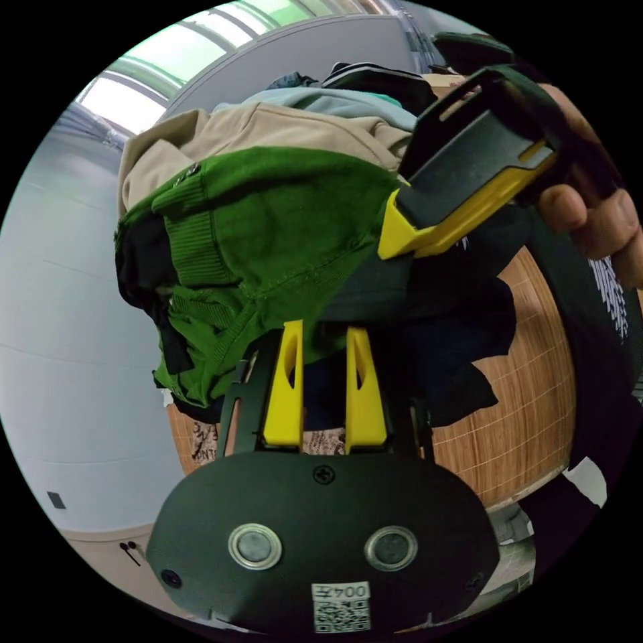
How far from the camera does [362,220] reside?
0.158 m

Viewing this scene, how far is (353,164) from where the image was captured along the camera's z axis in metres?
0.124

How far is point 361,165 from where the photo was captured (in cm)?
12.4

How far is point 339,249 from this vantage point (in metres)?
0.175

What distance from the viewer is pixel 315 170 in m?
0.127

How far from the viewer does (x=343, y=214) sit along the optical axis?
0.156 meters

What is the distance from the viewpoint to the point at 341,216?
157 millimetres
